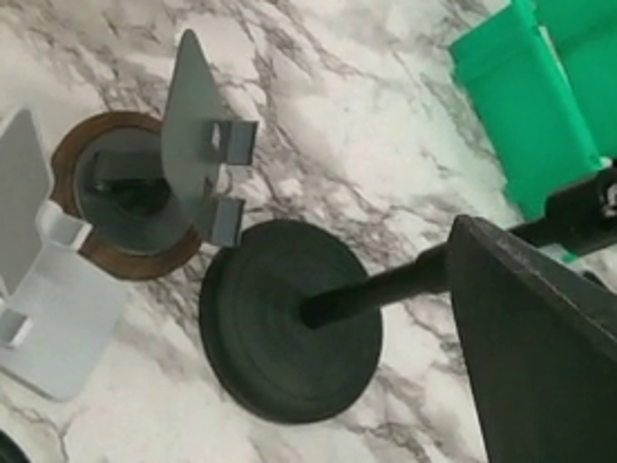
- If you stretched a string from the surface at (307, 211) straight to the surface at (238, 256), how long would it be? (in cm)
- 6.9 cm
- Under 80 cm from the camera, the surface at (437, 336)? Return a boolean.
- True
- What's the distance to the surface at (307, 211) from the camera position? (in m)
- 0.530 m
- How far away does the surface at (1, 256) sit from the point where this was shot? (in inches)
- 13.8 in
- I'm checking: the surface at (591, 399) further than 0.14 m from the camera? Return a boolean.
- False
